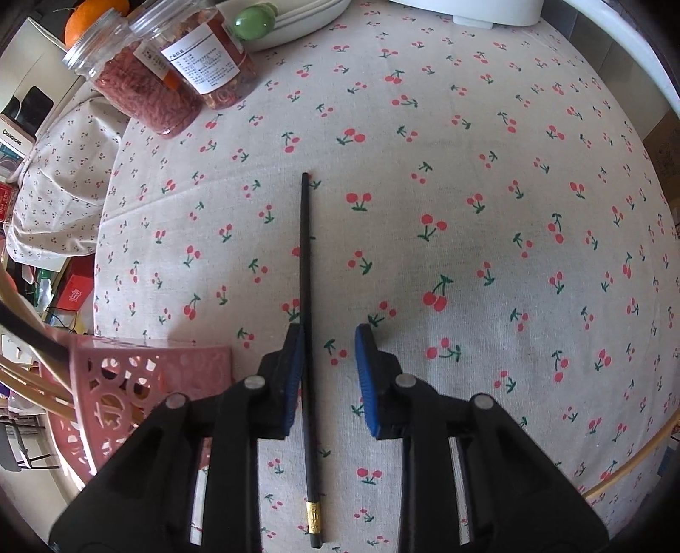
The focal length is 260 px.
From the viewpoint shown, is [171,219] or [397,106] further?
[171,219]

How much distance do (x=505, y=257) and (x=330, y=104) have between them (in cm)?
14.7

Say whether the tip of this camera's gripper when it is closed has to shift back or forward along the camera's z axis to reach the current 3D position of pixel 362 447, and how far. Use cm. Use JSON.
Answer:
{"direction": "back", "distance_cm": 1.8}

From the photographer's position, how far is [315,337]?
0.429ft

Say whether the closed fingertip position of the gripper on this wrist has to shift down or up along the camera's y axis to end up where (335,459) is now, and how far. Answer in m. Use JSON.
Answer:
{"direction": "down", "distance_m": 0.070}

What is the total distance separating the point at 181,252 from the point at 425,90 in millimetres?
205

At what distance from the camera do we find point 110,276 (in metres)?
0.186

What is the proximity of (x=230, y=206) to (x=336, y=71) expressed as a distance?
0.434 feet

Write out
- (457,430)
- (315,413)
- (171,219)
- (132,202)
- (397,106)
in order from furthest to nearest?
1. (132,202)
2. (171,219)
3. (397,106)
4. (315,413)
5. (457,430)

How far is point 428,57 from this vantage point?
14.6 cm

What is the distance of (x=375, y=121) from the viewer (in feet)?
0.477

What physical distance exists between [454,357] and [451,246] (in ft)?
0.181

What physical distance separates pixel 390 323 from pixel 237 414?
0.084 m

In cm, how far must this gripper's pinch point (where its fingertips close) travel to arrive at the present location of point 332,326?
0.6

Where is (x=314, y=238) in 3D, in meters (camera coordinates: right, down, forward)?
(-0.008, -0.016, 0.141)

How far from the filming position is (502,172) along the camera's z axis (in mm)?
121

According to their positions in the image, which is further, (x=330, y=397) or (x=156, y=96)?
(x=156, y=96)

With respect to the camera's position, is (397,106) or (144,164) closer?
(397,106)

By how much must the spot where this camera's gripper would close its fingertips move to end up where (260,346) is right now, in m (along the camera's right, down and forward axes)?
(-0.038, 0.009, 0.008)

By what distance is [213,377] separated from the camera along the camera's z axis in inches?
4.82

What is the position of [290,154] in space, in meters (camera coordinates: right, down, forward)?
(-0.025, -0.072, 0.156)

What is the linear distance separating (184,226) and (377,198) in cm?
13.4

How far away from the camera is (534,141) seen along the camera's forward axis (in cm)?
11.6

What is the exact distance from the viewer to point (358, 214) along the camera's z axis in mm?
138

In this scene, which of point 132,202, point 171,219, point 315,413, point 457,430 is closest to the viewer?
point 457,430

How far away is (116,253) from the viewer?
0.617ft

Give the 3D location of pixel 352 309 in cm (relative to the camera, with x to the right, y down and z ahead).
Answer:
(1.2, 2.1, 12.9)
